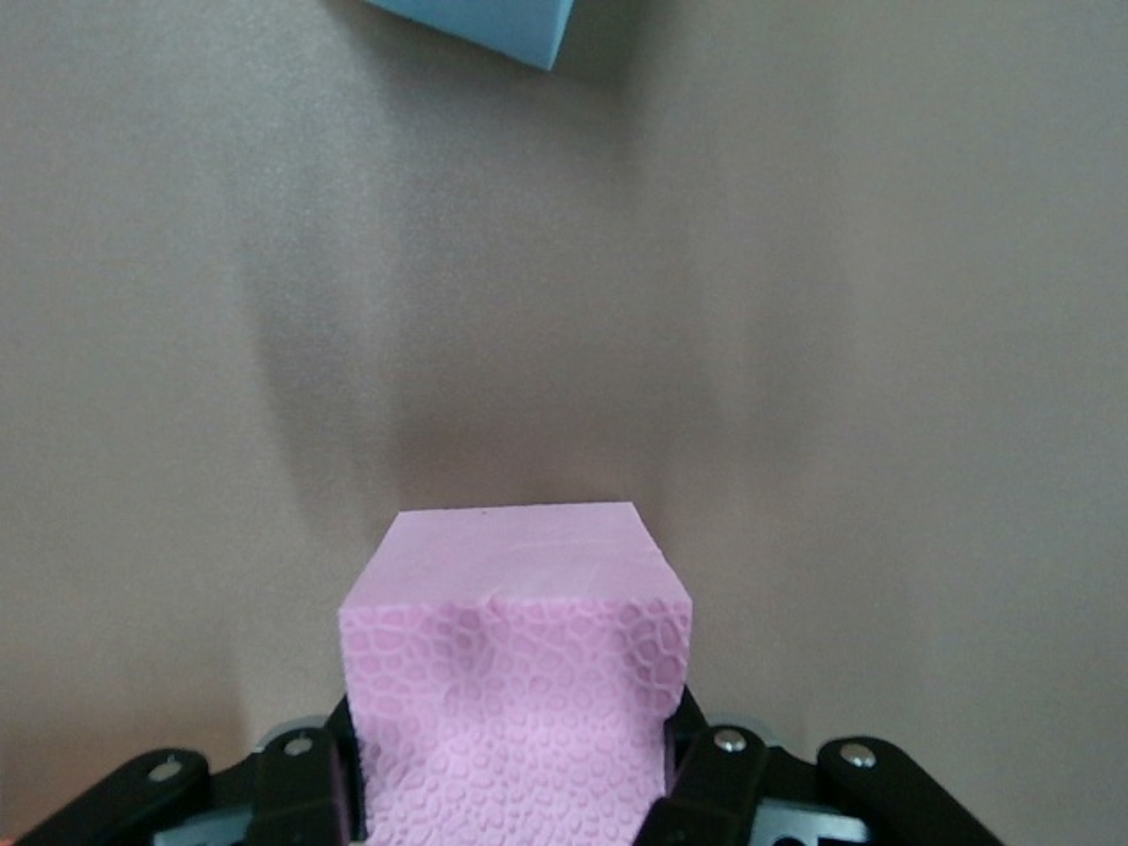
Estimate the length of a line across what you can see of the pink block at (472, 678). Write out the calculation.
Real size: about 5.9 cm
Edges: (346, 683), (684, 670)
Apparent size = sqrt((684 - 346)^2 + (683 - 670)^2) = 338 px
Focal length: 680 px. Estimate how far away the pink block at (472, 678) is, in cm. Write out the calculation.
Distance = focal length * real size / apparent size = 680 * 5.9 / 338 = 11.9 cm
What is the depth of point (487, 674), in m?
0.12
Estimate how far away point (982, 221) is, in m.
0.18
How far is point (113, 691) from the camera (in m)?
0.18
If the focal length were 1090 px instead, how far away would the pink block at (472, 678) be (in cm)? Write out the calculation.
Distance = focal length * real size / apparent size = 1090 * 5.9 / 338 = 19.0 cm
